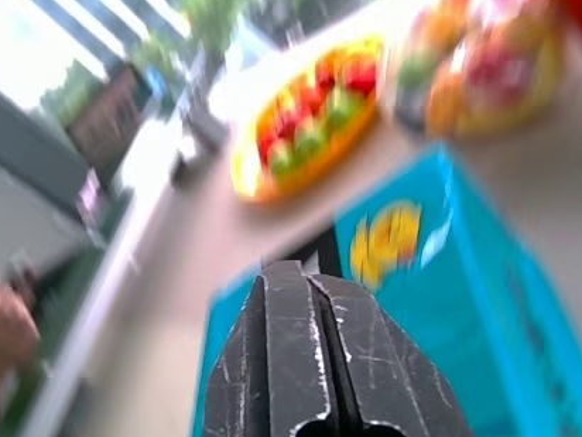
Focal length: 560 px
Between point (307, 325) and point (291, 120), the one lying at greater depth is point (291, 120).
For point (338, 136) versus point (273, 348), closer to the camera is point (273, 348).
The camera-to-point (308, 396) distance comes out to 61mm.
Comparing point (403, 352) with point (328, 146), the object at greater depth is point (328, 146).
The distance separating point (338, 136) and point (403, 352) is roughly 441mm.
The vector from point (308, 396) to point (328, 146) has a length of 449mm.
